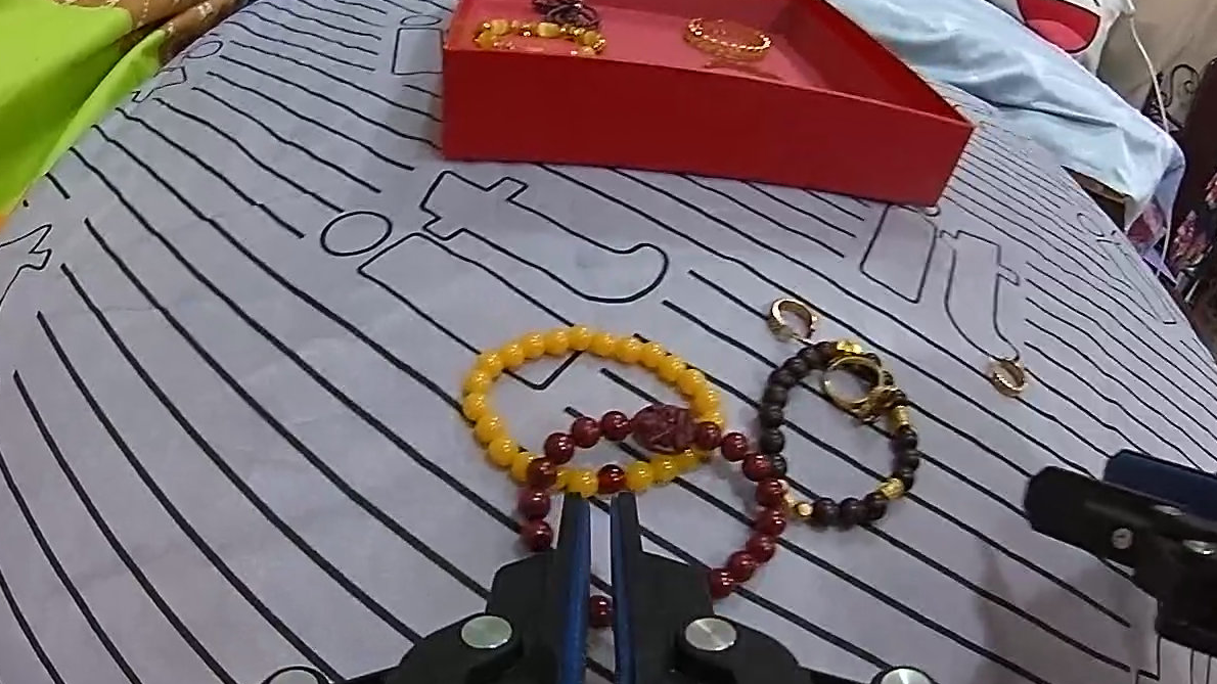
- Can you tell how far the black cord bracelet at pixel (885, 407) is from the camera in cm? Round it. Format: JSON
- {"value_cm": 19}
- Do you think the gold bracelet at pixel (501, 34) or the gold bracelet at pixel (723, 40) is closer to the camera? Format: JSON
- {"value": "gold bracelet at pixel (501, 34)"}
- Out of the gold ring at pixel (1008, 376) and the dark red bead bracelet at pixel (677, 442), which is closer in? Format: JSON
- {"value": "dark red bead bracelet"}
